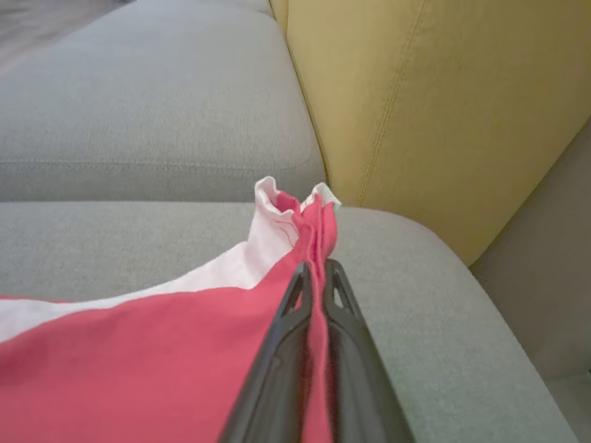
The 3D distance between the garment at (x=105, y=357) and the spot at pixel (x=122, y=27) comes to 86.1 centimetres.
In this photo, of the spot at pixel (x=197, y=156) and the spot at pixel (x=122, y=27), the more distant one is the spot at pixel (x=122, y=27).
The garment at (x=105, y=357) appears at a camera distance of 13.9 centimetres.
